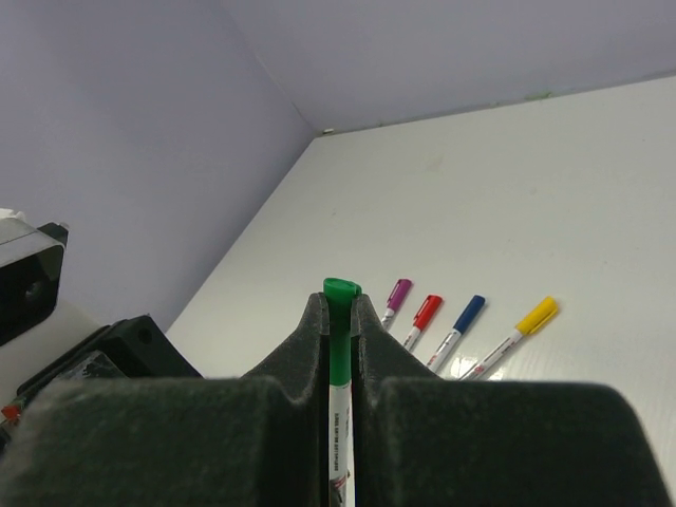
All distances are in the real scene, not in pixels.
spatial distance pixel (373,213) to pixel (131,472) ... 23.1 in
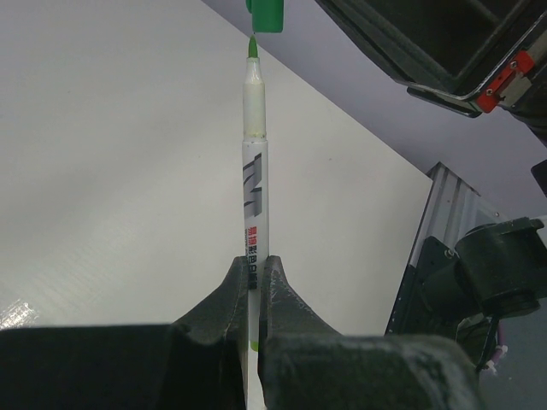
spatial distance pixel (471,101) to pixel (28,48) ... 18.8 in
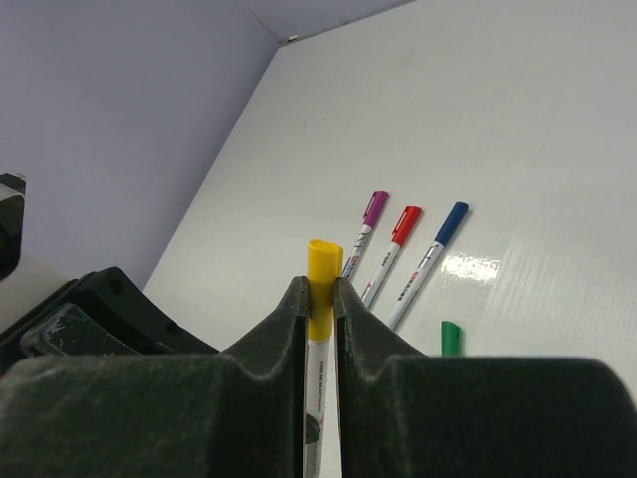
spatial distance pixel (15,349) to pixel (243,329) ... 13.3 in
